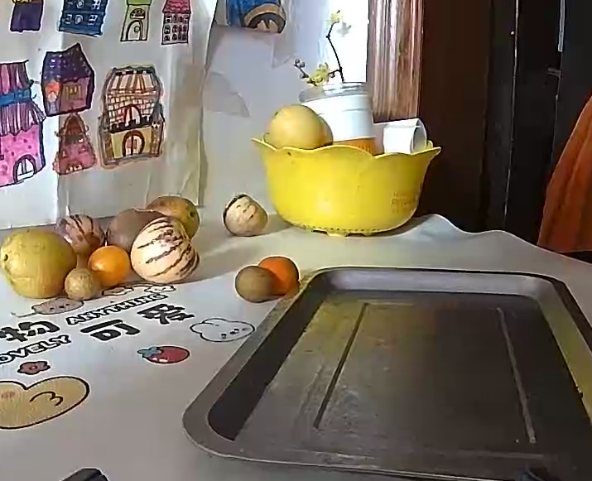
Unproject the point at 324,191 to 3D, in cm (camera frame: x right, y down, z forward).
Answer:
(3.0, -5.2, 65.0)

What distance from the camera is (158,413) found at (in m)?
0.292

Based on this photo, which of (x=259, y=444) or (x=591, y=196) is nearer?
(x=259, y=444)

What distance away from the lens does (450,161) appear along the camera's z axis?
0.870 meters

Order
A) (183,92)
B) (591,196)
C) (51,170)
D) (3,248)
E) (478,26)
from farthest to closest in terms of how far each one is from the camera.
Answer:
(591,196) > (478,26) > (183,92) > (51,170) > (3,248)

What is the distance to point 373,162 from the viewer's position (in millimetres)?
628

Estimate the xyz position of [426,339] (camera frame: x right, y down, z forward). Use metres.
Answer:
(0.085, 0.063, 0.393)

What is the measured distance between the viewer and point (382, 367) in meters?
0.350

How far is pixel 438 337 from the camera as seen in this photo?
39.3 centimetres

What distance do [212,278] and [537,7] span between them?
0.738m

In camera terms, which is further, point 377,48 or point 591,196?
point 591,196

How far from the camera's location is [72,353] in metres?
0.356

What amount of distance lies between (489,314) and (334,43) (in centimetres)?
49.7

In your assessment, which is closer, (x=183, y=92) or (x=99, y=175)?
(x=99, y=175)

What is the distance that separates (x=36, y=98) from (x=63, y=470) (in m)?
0.398

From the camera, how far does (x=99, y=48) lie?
0.575 metres

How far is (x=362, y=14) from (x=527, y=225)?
0.461 meters

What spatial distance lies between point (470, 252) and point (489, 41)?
43.3 centimetres

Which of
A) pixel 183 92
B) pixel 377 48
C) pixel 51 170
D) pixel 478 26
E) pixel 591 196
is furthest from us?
pixel 591 196

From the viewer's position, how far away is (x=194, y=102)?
2.227ft

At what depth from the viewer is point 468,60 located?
0.862 m

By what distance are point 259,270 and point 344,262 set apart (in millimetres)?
143

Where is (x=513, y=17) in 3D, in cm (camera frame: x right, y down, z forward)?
(33.8, -36.2, 89.9)
